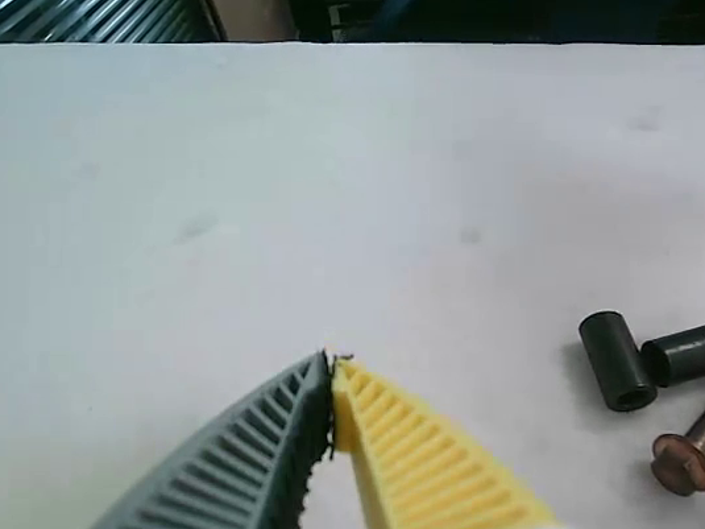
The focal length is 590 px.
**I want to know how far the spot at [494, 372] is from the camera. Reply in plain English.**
In camera coordinates, the spot at [494, 372] has a depth of 23.3 cm.

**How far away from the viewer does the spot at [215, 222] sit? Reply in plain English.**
In camera coordinates, the spot at [215, 222] has a depth of 31.2 cm.

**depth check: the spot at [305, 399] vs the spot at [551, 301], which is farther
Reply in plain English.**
Between the spot at [305, 399] and the spot at [551, 301], the greater distance from the camera belongs to the spot at [551, 301].

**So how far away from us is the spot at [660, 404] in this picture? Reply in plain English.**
The distance between the lens and the spot at [660, 404] is 21.6 cm.

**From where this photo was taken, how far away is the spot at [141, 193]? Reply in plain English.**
The z-distance from the camera to the spot at [141, 193] is 33.5 cm.

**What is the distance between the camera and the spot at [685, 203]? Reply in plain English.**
The distance from the camera to the spot at [685, 203] comes out to 28.8 cm.

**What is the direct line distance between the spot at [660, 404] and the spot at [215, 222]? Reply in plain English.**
The vector from the spot at [660, 404] to the spot at [215, 222] has a length of 22.0 cm.

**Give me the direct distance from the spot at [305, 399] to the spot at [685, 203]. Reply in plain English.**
Measured point to point, the spot at [305, 399] and the spot at [685, 203] are 24.8 cm apart.

